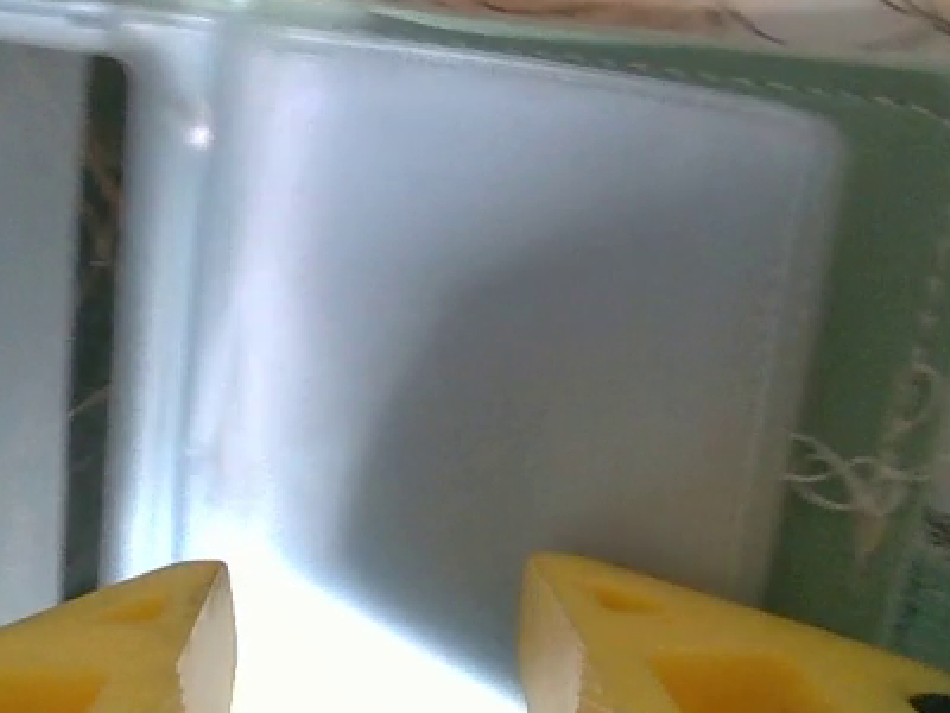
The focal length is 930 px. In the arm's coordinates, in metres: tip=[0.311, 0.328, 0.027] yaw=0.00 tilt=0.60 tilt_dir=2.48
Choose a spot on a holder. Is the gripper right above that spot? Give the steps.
Holder: pixel (908, 269)
Going straight down, the gripper lands at: (424, 560)
Error right in the picture ≈ 0.046 m
Error up in the picture ≈ 0.034 m
Picture right, in the arm's axes = (cos(yaw), sin(yaw)) = (cos(0.00), sin(0.00)) = (1.000, 0.000)
Picture up, in the arm's axes = (-sin(yaw), cos(yaw)) = (0.000, 1.000)
Move = error right · picture right + error up · picture up = 0.046 · (1.000, 0.000) + 0.034 · (0.000, 1.000) = (0.046, 0.034) m
Target = tip + move = (0.311, 0.328) + (0.046, 0.034) = (0.357, 0.362) m
Distance to move = √(0.046² + 0.034²) = 0.057 m
Lined up (within 0.02 m)? 0.057 ≥ 0.02, so no
